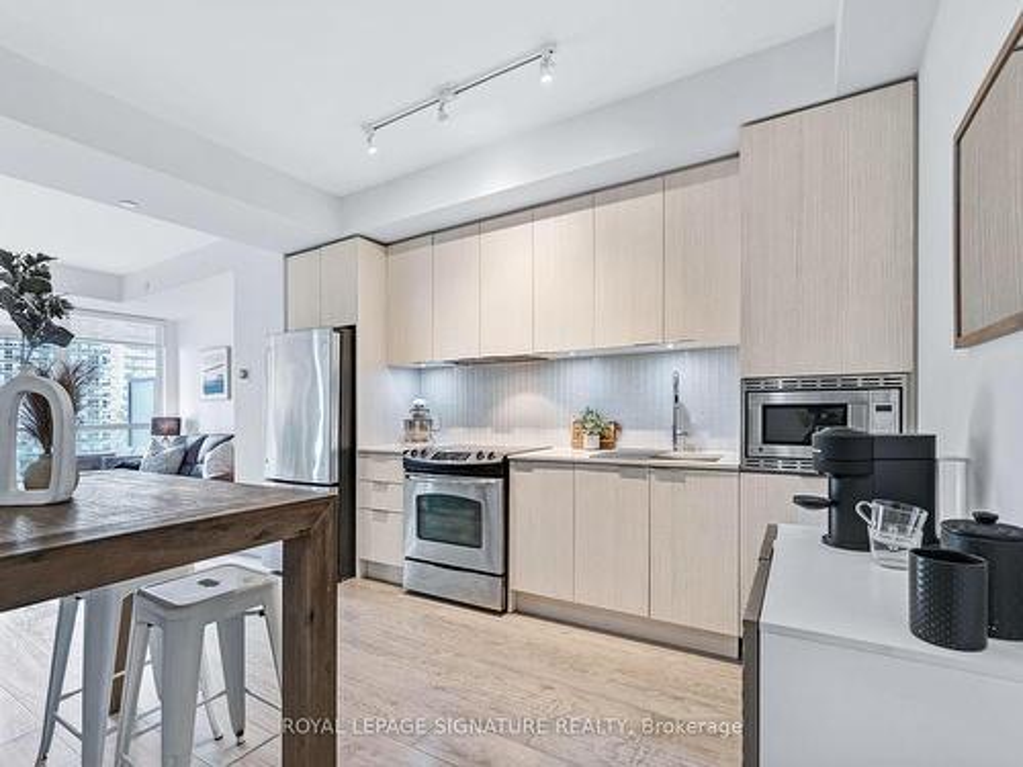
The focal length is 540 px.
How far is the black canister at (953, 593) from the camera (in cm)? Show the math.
Opposite edges: (948, 549), (948, 649)
Real size ≈ 15.3 cm
Size in pixels = 649 - 549 = 100 px
Depth = focal length * real size / size in pixels = 540 * 15.3 / 100 = 82.6 cm
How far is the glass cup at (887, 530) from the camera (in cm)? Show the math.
Opposite edges: (856, 512), (928, 513)
Real size ≈ 16.6 cm
Size in pixels = sqrt((928 - 856)^2 + (513 - 512)^2) = 72 px
Depth = focal length * real size / size in pixels = 540 * 16.6 / 72 = 124.5 cm
